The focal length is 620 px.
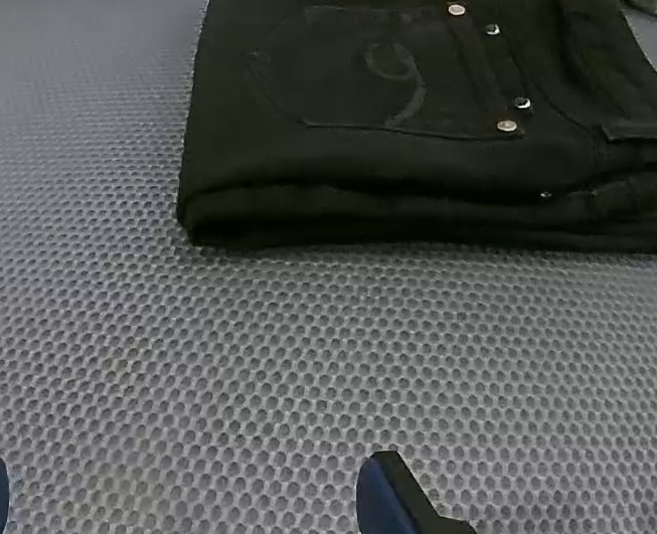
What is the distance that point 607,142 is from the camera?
10.26 inches

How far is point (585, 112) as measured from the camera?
11.16 inches

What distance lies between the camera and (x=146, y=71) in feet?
1.169

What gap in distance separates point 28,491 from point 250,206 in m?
0.138

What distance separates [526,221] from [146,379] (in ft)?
0.565

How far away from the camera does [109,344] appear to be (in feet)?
0.753

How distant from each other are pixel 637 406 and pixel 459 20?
232 millimetres

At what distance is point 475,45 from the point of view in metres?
0.327

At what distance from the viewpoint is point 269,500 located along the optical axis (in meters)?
0.196

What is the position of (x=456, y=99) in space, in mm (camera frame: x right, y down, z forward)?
(67, -83, 302)

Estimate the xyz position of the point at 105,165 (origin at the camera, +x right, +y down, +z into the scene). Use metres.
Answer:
(-0.111, -0.052, 0.296)

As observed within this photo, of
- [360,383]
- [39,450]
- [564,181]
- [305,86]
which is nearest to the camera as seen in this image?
[39,450]

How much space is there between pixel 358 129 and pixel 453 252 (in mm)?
70

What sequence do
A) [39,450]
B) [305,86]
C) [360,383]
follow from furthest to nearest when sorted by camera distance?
[305,86], [360,383], [39,450]

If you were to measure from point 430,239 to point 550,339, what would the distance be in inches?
2.65

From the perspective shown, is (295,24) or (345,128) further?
(295,24)

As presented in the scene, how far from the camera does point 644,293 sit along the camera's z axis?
0.268 meters

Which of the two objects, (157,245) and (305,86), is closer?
(157,245)

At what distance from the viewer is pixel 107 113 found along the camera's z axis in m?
0.325

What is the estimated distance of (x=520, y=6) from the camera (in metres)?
0.342

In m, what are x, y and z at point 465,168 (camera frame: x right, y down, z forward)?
(0.059, -0.041, 0.259)

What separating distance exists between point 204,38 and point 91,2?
0.548ft

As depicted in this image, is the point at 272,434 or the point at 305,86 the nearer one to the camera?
the point at 272,434
